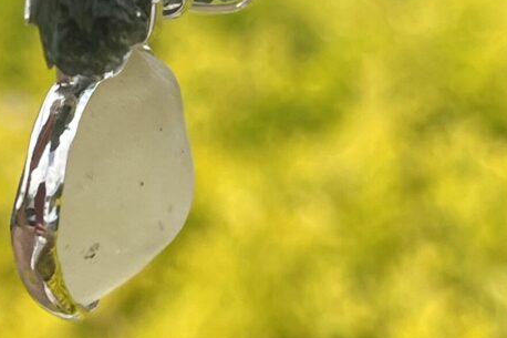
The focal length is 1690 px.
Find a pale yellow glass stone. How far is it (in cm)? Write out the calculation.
Location: (124, 180)
Opposite edges: (93, 303), (155, 57)
Apparent size = sqrt((155 - 93)^2 + (303 - 57)^2) = 254 px
Physical size ≈ 1.8 cm
Distance = focal length * physical size / apparent size = 1690 * 1.8 / 254 = 12.0 cm
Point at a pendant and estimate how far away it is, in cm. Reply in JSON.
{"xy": [111, 26], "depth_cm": 12.0}
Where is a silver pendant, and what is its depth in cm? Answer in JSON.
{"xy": [115, 114], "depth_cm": 12.2}
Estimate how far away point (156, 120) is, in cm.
12.4
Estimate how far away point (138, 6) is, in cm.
12.0
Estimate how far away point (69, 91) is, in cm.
12.1
